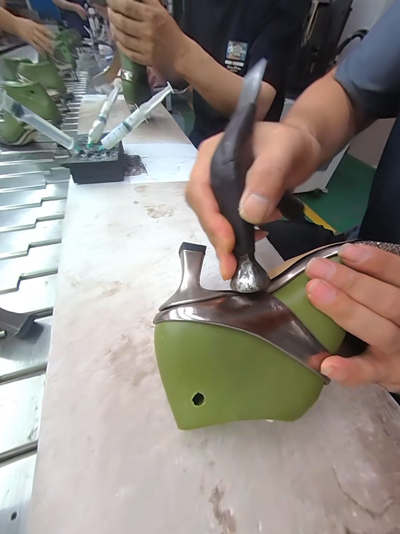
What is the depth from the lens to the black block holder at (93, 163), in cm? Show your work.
Edges: (61, 165), (123, 148)
Actual size across the view: about 10.6 cm
Apparent size = sqrt((123 - 61)^2 + (165 - 148)^2) = 64 px
Focal length: about 200 px
Depth = focal length * actual size / apparent size = 200 * 10.6 / 64 = 33.1 cm
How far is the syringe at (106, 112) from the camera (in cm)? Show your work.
Edges: (119, 81), (89, 147)
Actual size across the view: about 13.1 cm
Apparent size = sqrt((119 - 89)^2 + (147 - 81)^2) = 72 px
Depth = focal length * actual size / apparent size = 200 * 13.1 / 72 = 36.4 cm
